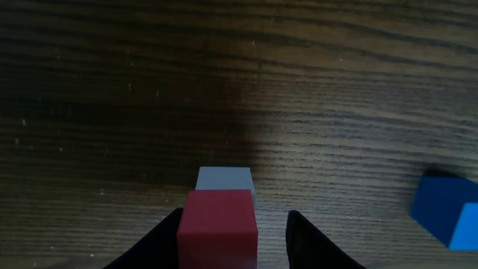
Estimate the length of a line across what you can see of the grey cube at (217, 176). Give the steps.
Real size ~ 2.8 cm
Edge pixels: (198, 172), (253, 186)
Size in pixels = sqrt((253 - 198)**2 + (186 - 172)**2) = 57 px
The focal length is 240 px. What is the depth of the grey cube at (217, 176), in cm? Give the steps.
Distance = focal length * real size / size in pixels = 240 * 2.8 / 57 = 11.8 cm
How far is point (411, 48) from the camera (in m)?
0.113
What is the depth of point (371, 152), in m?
0.127
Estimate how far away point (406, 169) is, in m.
0.131
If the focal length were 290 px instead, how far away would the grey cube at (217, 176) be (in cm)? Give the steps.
Distance = focal length * real size / size in pixels = 290 * 2.8 / 57 = 14.2 cm
